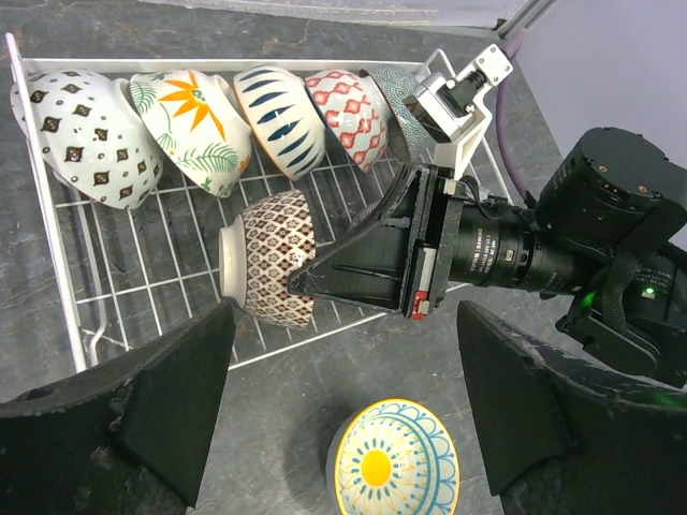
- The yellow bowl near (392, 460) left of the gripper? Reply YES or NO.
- NO
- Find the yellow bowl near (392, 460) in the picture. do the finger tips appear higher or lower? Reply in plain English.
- In the picture, the finger tips appear higher than the yellow bowl near (392, 460).
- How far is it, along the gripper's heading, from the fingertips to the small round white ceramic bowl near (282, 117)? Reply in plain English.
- Projected onto the approach axis, the distance from the fingertips to the small round white ceramic bowl near (282, 117) comes to 24 cm.
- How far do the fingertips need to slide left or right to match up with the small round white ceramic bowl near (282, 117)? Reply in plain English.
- The off-center distance of the small round white ceramic bowl near (282, 117) from the gripper centerline is 5 cm to the left.
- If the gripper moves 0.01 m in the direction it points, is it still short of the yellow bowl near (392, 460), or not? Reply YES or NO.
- YES
